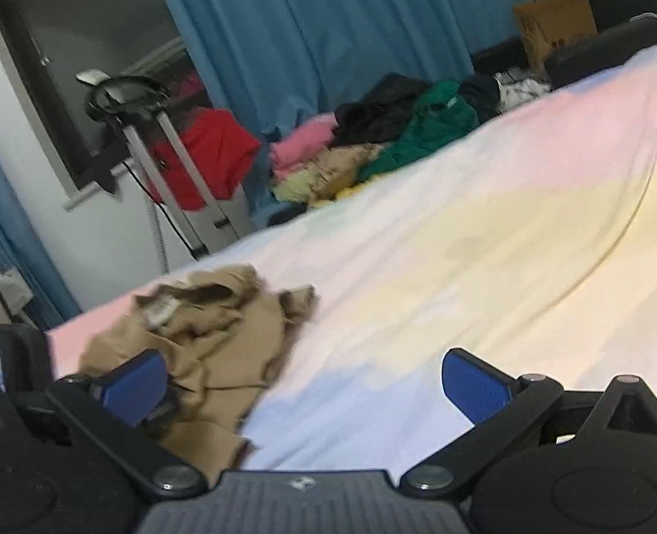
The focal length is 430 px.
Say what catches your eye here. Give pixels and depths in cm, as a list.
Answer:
- garment [205,349]: 35.9 cm

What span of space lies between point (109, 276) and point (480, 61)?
1805 millimetres

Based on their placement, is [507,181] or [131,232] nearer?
[507,181]

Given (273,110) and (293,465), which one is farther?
(273,110)

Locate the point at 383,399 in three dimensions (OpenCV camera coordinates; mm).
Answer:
(36, 86, 272)

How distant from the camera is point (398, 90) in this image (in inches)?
49.97

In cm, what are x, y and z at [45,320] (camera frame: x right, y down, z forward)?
(-131.5, 26.5, 169.7)

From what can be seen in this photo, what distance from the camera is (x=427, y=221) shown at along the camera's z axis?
450 mm

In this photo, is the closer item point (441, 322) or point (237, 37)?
point (441, 322)

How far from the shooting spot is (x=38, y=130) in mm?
1517

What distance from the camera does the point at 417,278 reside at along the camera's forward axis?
0.374m

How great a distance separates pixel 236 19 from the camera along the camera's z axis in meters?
1.339

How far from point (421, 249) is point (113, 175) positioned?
1.590 m

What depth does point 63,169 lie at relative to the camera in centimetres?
161.1

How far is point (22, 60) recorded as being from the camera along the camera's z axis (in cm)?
144.6

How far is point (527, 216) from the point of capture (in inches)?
14.66

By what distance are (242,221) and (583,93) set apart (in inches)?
44.19

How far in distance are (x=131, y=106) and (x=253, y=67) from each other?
56.1 cm
